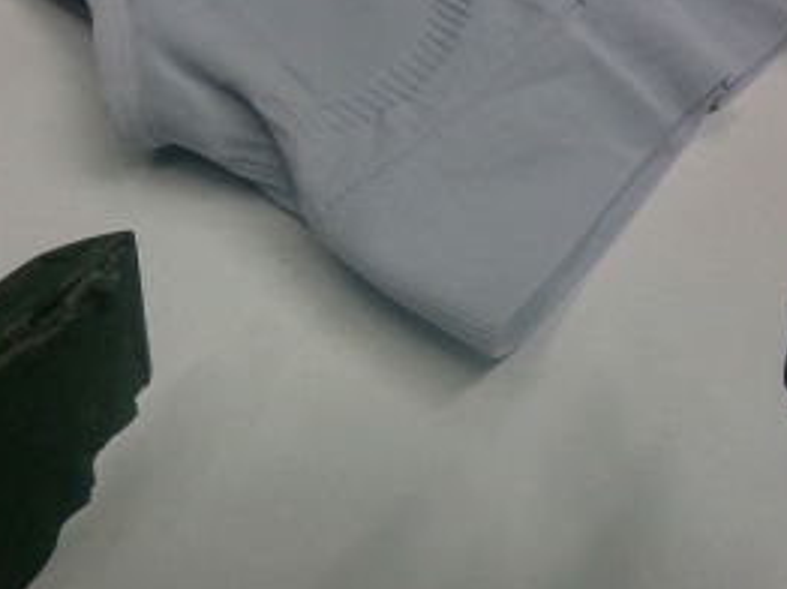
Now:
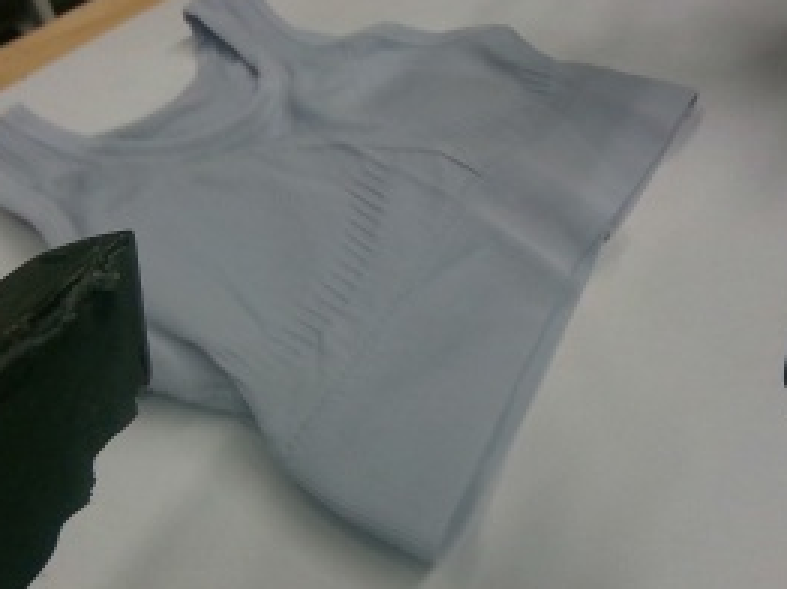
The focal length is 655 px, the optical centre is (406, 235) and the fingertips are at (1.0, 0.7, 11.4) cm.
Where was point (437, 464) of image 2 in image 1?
[504, 261]
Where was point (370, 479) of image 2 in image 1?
[423, 255]
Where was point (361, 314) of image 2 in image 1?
[432, 103]
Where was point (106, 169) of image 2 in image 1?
out of view
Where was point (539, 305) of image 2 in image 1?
[635, 146]
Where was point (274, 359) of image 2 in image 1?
[324, 123]
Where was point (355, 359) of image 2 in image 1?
[420, 141]
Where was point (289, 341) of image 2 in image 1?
[344, 112]
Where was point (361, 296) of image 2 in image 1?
[434, 87]
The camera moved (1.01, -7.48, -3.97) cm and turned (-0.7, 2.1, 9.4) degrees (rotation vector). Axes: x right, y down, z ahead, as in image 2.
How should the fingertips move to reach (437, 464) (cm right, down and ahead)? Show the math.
Match in image 1: (504, 261)
Lens distortion: small
Without the rotation = (504, 261) rotated by (0.7, -2.1, -9.4) degrees = (482, 239)
Shift in y = 239 − 464 = -225 px
Pixels from centre = 239 − 235 = 4 px
Depth = (focal length × move down − pixels from centre × move ahead) ÷ shift = (655 × (-7.48) − 4 × (-3.97)) ÷ (-225) = (-4899.4 − (-15.88)) ÷ (-225) = -4883.52 ÷ (-225) = 21.7 cm
Right of the camera = (x − centre x) × depth ÷ focal length = (437 − 406) × 21.7 ÷ 655 = 1.0 cm
Down from the camera = (y − centre y) × depth ÷ focal length = (464 − 235) × 21.7 ÷ 655 = 7.6 cm
Offset = (right, down, depth) − fingertips = (1.0, 7.6, 21.7) − (1.0, 0.7, 11.4) = (0.0, 6.9, 10.3) cm
Would closing now pinch that exact spot? no
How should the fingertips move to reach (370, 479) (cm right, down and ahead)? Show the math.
Match in image 1: (423, 255)
Lens distortion: small
Without the rotation = (423, 255) rotated by (0.7, -2.1, -9.4) degrees = (401, 246)
Shift in y = 246 − 479 = -233 px
Pixels from centre = 246 − 235 = 11 px
Depth = (focal length × move down − pixels from centre × move ahead) ÷ shift = (655 × (-7.48) − 11 × (-3.97)) ÷ (-233) = (-4899.4 − (-43.67)) ÷ (-233) = -4855.73 ÷ (-233) = 20.8 cm
Right of the camera = (x − centre x) × depth ÷ focal length = (370 − 406) × 20.8 ÷ 655 = -1.1 cm
Down from the camera = (y − centre y) × depth ÷ focal length = (479 − 235) × 20.8 ÷ 655 = 7.7 cm
Offset = (right, down, depth) − fingertips = (-1.1, 7.7, 20.8) − (1.0, 0.7, 11.4) = (-2.1, 7.0, 9.4) cm
Would closing now pinch that exact spot? no
